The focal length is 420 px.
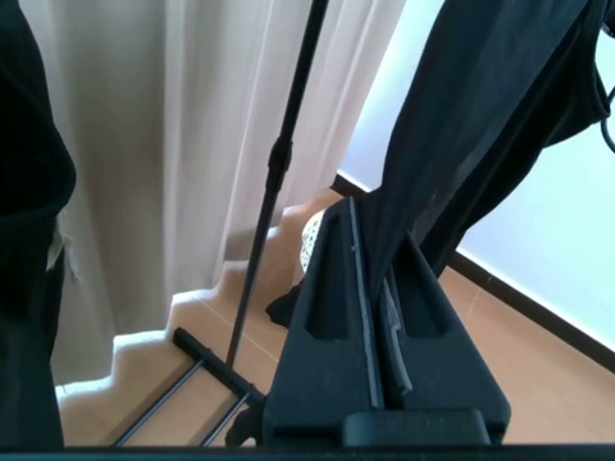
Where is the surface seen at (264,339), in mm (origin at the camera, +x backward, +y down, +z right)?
(-1318, 346, -132)

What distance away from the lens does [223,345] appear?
1276 millimetres

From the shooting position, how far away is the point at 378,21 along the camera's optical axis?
1.242 metres

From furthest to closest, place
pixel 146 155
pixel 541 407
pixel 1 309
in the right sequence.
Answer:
pixel 541 407, pixel 146 155, pixel 1 309

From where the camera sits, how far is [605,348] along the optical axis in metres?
1.473

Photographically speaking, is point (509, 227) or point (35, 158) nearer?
point (35, 158)

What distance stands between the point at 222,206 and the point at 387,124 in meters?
0.829

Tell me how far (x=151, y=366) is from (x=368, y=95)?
1.175 meters

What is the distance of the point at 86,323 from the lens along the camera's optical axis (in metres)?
0.922

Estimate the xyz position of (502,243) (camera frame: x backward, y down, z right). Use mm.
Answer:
(-1548, 51, 753)

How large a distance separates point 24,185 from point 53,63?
38.1 centimetres

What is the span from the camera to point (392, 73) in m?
1.489

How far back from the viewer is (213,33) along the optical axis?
2.287ft

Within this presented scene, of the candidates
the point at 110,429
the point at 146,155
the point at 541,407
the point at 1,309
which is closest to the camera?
the point at 1,309

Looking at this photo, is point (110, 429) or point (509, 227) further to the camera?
point (509, 227)

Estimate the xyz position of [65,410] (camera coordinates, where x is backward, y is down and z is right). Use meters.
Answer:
(-1.064, 0.453, -0.604)

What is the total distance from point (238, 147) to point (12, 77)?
68.8 cm

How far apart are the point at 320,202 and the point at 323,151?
1.055 ft

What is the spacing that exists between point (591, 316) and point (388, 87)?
113.3cm

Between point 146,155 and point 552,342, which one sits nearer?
point 146,155

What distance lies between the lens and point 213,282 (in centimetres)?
134.1

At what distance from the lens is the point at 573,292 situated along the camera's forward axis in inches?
57.34

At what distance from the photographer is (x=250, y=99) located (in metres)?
0.865
